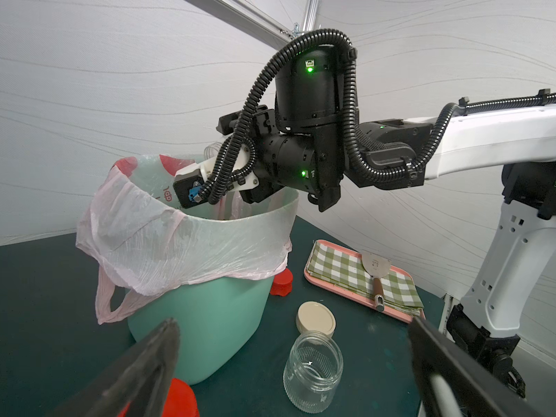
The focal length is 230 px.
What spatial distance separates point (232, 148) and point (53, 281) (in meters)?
0.46

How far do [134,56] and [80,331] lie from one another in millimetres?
499

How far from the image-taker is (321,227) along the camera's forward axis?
0.93 meters

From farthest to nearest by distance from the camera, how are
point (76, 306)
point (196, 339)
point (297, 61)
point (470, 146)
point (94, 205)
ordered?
point (76, 306) → point (196, 339) → point (94, 205) → point (470, 146) → point (297, 61)

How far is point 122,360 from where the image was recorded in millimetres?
76

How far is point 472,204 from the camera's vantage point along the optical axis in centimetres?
59.3

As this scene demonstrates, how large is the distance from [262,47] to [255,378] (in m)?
0.81

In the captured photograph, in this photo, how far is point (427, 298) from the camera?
641mm

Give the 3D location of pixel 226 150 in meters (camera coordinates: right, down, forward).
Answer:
(-0.048, -0.051, 0.223)

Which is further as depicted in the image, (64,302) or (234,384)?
(64,302)

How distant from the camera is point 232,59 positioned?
678mm

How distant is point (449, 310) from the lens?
61.2 cm

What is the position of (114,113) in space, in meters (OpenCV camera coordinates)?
(-0.362, -0.199, 0.539)

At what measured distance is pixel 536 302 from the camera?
53.9cm

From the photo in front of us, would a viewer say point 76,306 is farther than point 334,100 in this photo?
Yes

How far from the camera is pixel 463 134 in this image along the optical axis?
20.5 cm

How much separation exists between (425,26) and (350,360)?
0.79 m

